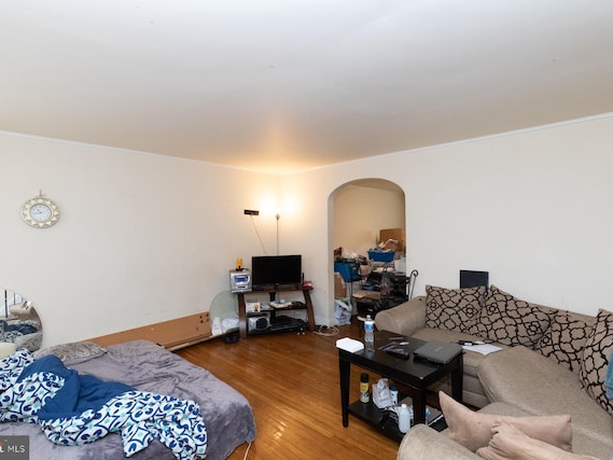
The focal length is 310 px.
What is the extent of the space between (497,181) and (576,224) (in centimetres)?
75

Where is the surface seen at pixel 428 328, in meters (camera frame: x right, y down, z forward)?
(1.24, 1.00, 3.23)

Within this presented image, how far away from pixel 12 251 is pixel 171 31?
9.08 ft

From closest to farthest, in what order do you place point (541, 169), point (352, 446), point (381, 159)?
point (352, 446) → point (541, 169) → point (381, 159)

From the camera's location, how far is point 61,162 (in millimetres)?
3119

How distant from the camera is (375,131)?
3.01 meters

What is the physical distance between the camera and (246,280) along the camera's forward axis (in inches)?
171

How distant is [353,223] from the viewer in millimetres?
6223

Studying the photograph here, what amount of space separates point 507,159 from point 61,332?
15.7 ft

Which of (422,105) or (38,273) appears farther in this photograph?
(38,273)

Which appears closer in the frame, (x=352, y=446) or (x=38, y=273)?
(x=352, y=446)

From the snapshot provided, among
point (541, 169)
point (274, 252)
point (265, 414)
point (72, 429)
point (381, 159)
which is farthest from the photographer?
point (274, 252)

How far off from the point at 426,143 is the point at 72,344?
406cm

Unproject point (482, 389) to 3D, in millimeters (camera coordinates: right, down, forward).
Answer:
(1345, 1223, 2424)

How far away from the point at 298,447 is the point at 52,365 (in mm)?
1724

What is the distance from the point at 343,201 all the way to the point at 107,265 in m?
4.01

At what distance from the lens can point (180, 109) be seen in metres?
2.38

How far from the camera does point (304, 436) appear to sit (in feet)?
7.29

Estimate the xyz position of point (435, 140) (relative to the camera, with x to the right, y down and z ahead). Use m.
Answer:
(1.38, -0.96, 3.37)

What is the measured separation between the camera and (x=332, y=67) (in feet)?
5.95

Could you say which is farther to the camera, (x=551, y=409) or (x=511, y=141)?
(x=511, y=141)

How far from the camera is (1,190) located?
280cm

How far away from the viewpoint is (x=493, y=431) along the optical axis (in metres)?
1.17
